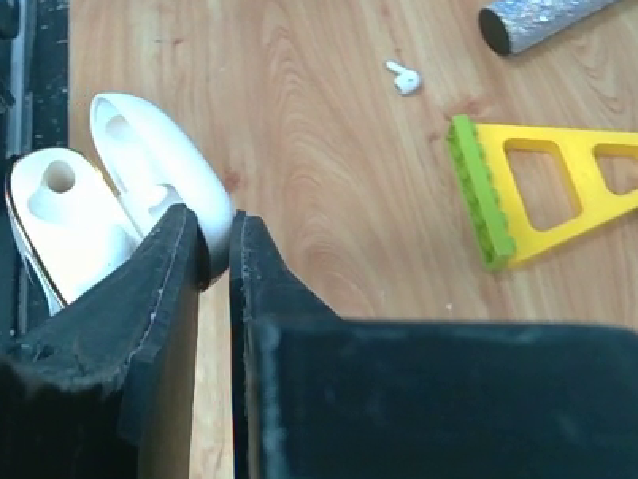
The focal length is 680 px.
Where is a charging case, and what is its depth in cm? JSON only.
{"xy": [80, 222], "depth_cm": 14.9}
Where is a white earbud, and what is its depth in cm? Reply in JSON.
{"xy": [407, 76], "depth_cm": 48.3}
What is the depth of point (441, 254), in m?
0.426
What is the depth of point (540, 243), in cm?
40.6
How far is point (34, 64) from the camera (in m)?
0.567
